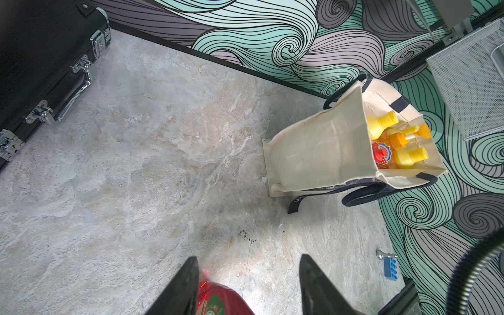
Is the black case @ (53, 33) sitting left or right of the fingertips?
left
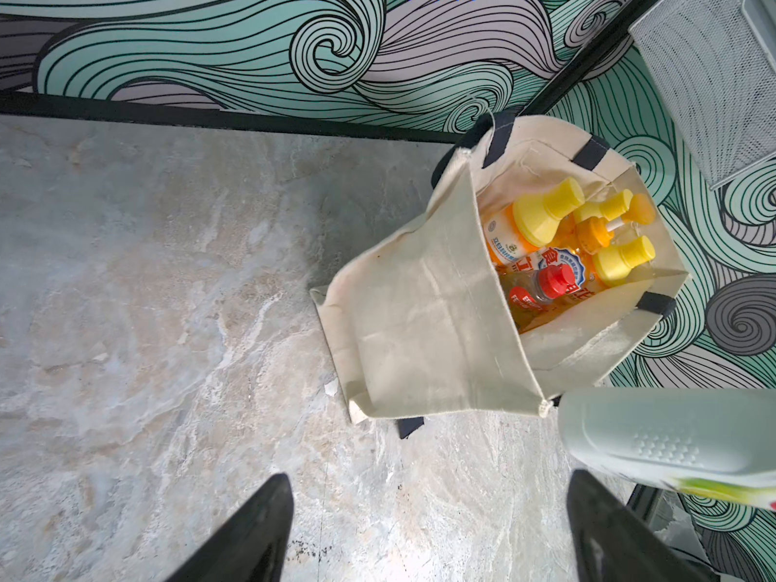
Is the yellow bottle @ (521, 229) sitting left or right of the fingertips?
right
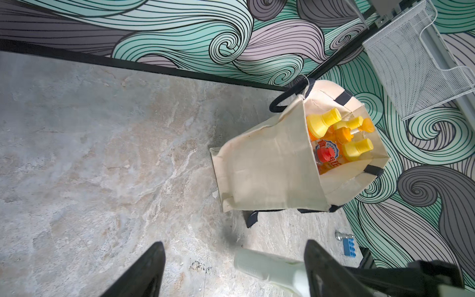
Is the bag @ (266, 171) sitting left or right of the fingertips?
right
